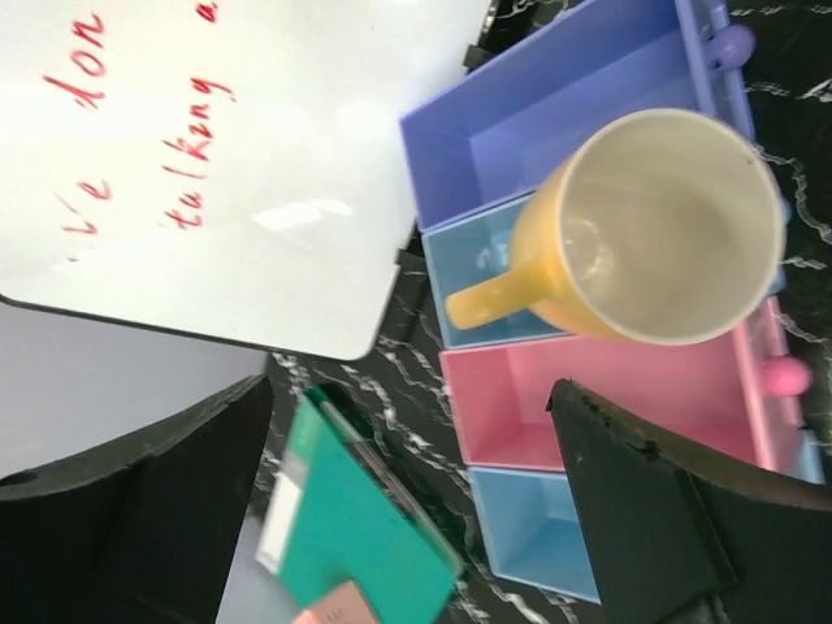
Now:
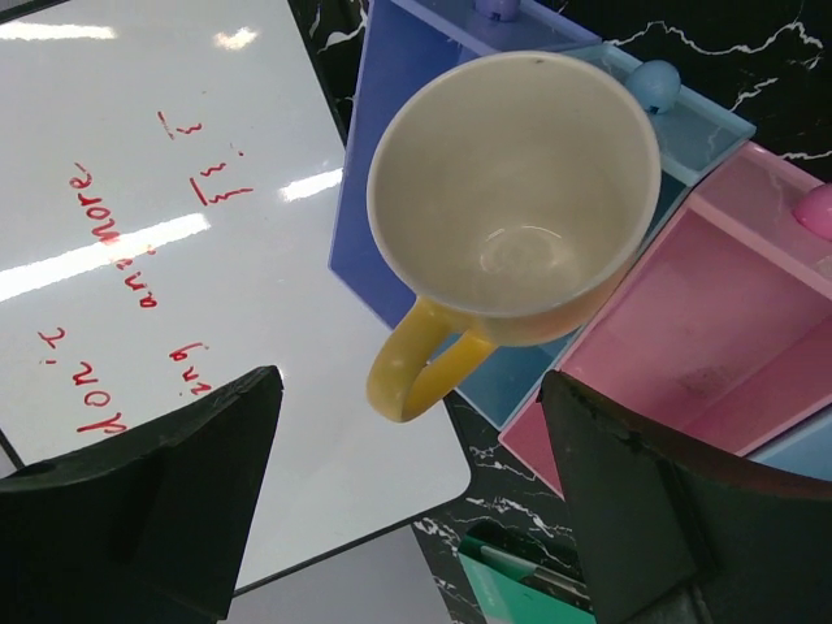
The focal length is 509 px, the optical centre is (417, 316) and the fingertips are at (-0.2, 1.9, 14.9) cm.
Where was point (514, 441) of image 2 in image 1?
[454, 363]
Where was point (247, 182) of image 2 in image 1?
out of view
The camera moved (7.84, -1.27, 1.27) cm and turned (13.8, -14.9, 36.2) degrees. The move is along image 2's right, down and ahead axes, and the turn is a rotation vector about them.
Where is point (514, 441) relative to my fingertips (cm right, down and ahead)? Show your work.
Same point in image 1: (454, 363)
Lens distortion: small
Without the rotation = (454, 363) rotated by (-13.8, 14.9, -36.2) degrees = (653, 412)
Disparity in x = 653 - 514 = 139 px
Pixels from centre = 653 - 417 = 236 px
Depth = (focal length * move right - pixels from centre * move ahead) / disparity = (509 * 7.84 - 236 * 1.27) / 139 = (3990.56 - 299.72) / 139 = 3690.84 / 139 = 26.6 cm
Right of the camera = (x - centre x) * depth / focal length = (514 - 417) * 26.6 / 509 = 5.1 cm
Down from the camera = (y - centre y) * depth / focal length = (441 - 316) * 26.6 / 509 = 6.5 cm
Offset = (right, down, depth) - fingertips = (5.1, 6.5, 26.6) - (-0.2, 1.9, 14.9) = (5.3, 4.6, 11.7) cm
Between the fingers? no
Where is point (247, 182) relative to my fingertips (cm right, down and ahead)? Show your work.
Same point in image 1: out of view, so can't triangulate
Depth: about 33.3 cm
Right of the camera = (x - centre x) * depth / focal length = (247 - 417) * 33.3 / 509 = -11.1 cm
Down from the camera = (y - centre y) * depth / focal length = (182 - 316) * 33.3 / 509 = -8.8 cm
Offset = (right, down, depth) - fingertips = (-11.1, -8.8, 33.3) - (-0.2, 1.9, 14.9) = (-10.9, -10.7, 18.4) cm
Between the fingers? no
